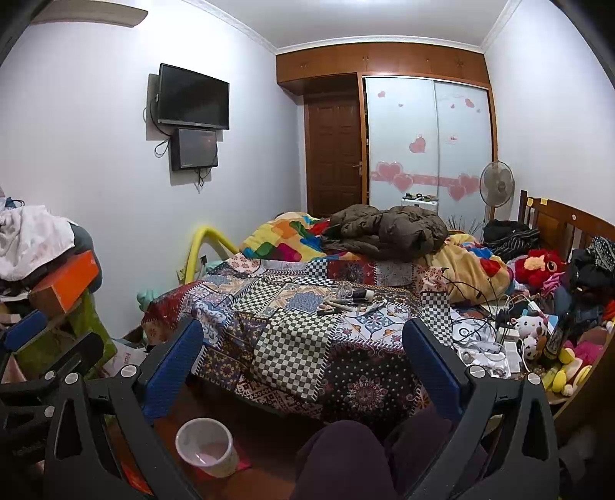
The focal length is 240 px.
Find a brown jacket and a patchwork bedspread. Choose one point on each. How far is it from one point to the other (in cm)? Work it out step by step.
Brown jacket: pixel (398, 233), depth ≈ 82.0 cm
Patchwork bedspread: pixel (268, 349), depth ≈ 60.8 cm
Gap in the image plane ≈ 56.1 cm
Depth gap = 82.0 - 60.8 = 21.2 cm
Straight-line distance = sqrt(gap in the image plane^2 + depth gap^2) = sqrt(56.1^2 + 21.2^2) = 60.0 cm
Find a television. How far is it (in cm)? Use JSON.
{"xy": [191, 99], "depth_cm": 124.0}
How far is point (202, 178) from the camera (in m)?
1.63
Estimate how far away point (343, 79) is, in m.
2.23
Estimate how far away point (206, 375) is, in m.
0.60
